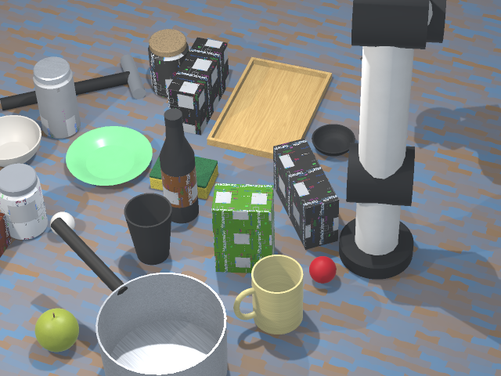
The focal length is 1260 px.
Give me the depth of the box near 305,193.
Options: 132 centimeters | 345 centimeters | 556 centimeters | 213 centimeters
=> 213 centimeters
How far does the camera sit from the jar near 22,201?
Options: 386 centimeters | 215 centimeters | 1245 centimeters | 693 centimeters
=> 215 centimeters
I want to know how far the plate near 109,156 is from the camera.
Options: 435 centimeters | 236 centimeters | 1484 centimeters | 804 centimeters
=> 236 centimeters
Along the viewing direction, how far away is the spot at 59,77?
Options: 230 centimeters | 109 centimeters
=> 230 centimeters
